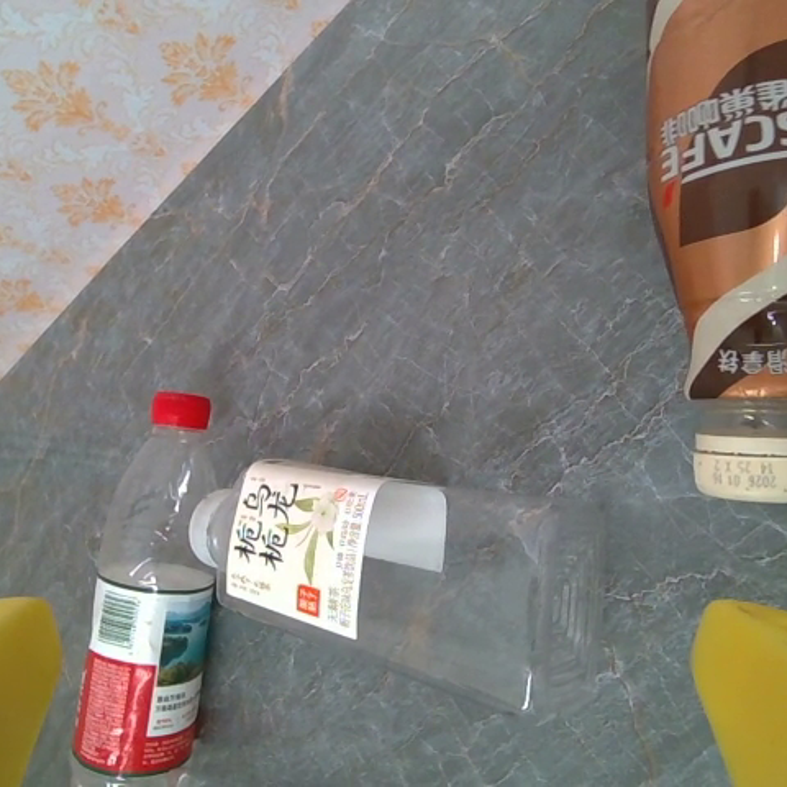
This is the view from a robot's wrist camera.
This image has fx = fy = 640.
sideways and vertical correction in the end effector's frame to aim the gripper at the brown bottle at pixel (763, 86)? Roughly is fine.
The sideways and vertical offset from the gripper's axis to the brown bottle at pixel (763, 86) is 10 cm right and 7 cm up.

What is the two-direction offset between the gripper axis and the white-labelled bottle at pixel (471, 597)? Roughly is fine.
It's 3 cm right and 8 cm down in the gripper's frame.

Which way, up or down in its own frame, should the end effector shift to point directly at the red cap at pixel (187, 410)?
In the tool frame, the vertical direction toward the red cap at pixel (187, 410) is down.

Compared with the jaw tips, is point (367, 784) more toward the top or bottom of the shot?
Point (367, 784) is nearer the bottom of the shot than the jaw tips.

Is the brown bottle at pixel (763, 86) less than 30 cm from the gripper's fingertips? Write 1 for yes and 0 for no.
1

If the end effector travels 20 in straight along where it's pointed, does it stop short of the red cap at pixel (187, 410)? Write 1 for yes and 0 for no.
0

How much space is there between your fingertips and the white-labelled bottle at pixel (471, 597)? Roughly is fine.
Estimated at 12 cm.

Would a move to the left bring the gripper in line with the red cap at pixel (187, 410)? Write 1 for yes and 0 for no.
1

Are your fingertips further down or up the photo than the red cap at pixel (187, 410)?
In the photo, the fingertips appear further down.

